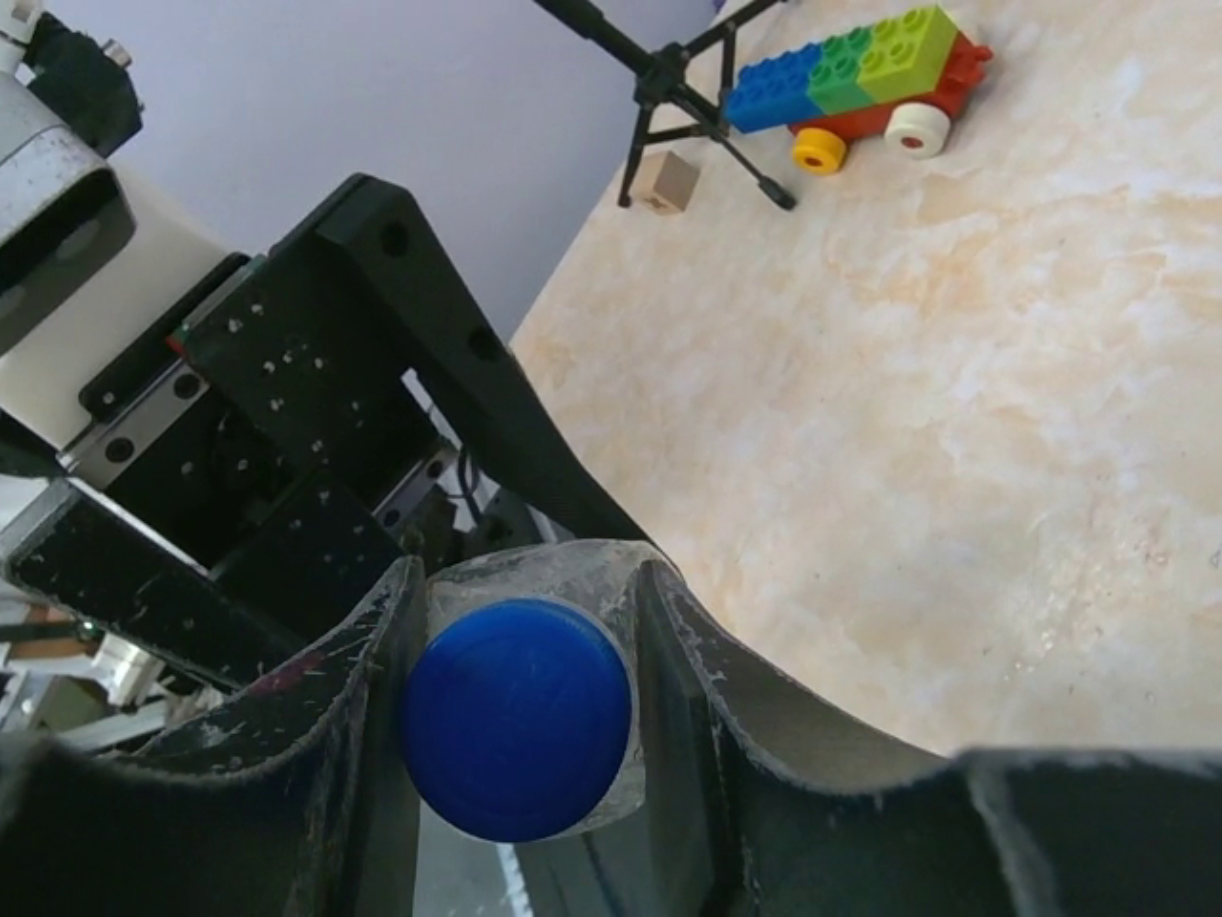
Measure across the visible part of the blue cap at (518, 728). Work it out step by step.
Real size ≈ 2.8 cm
Edge pixels: (518, 600), (518, 841)
Size in pixels = 841 - 600 = 241 px
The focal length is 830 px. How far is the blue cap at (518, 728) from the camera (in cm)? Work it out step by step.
Distance from the camera = focal length · real size / size in pixels = 830 · 2.8 / 241 = 9.6 cm
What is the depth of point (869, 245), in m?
0.411
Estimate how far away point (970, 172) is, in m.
0.374
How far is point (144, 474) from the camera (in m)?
0.183
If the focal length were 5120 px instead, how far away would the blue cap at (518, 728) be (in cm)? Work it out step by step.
Distance from the camera = focal length · real size / size in pixels = 5120 · 2.8 / 241 = 59.5 cm
